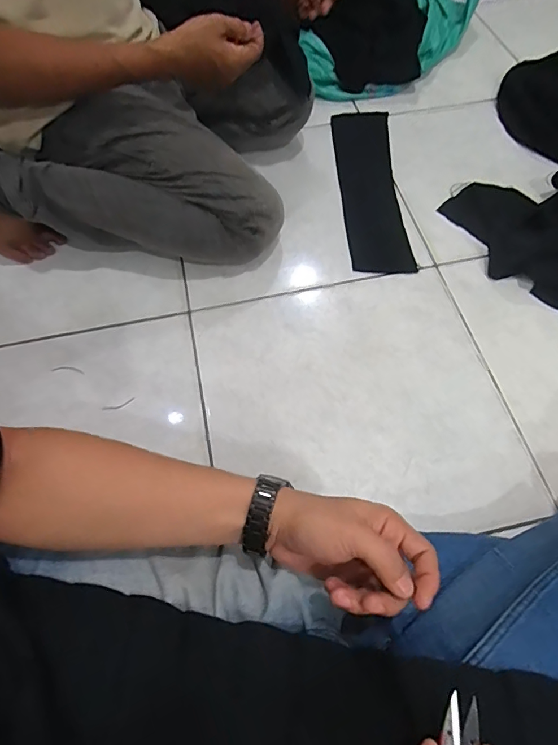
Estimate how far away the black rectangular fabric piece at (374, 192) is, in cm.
79.8
